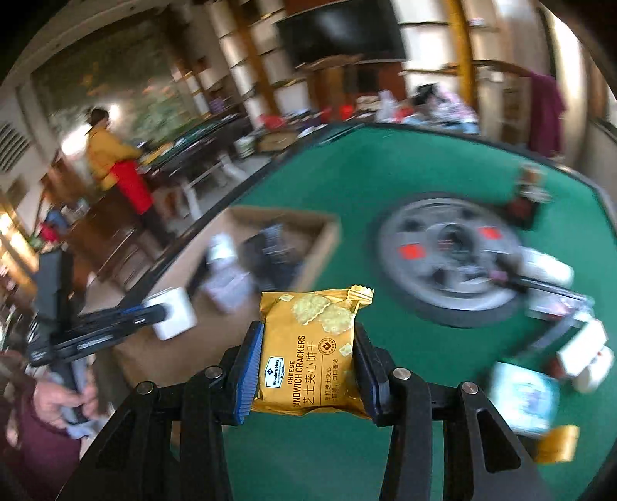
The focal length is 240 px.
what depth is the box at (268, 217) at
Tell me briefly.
Maybe 33.9 centimeters.

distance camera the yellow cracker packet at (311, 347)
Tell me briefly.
Roughly 10.1 centimeters.

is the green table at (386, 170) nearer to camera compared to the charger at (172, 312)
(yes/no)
No.

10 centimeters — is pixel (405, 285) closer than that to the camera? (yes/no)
No.

